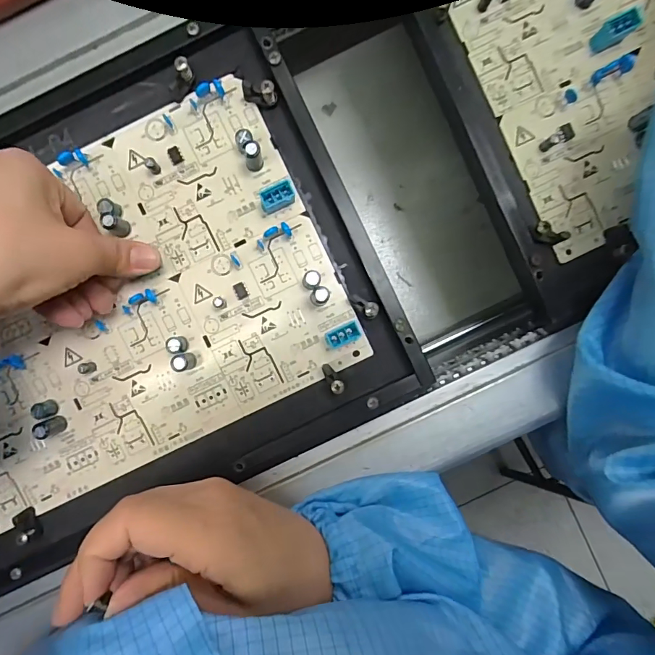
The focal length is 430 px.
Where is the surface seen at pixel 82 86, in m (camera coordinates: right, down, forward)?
(-0.147, -0.144, 0.252)

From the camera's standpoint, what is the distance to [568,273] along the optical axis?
275 mm

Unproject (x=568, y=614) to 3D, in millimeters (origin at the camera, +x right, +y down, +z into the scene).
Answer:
(151, 182, 273)

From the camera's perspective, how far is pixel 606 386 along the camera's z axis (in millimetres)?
221

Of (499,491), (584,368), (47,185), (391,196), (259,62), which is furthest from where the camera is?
(499,491)

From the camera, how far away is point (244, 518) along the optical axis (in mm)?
191

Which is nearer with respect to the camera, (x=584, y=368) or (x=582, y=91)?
(x=584, y=368)

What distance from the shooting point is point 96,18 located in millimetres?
250

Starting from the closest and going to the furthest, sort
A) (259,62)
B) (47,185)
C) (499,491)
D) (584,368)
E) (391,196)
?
(47,185), (584,368), (259,62), (391,196), (499,491)

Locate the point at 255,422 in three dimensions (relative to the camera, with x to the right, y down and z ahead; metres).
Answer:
(-0.046, 0.060, 0.264)

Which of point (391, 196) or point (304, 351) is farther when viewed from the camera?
point (391, 196)

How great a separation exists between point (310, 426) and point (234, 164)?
169mm

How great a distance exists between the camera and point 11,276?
6.62 inches

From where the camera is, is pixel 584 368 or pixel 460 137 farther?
pixel 460 137

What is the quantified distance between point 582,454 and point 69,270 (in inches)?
11.53

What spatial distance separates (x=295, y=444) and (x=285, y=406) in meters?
0.025

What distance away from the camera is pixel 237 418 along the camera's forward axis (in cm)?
26.3

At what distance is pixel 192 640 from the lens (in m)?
0.152

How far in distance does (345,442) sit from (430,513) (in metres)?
0.063

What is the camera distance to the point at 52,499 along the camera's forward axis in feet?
0.832

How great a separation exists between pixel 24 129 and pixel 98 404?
17.2cm

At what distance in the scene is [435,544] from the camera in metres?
0.239

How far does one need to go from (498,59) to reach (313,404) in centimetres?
23.5
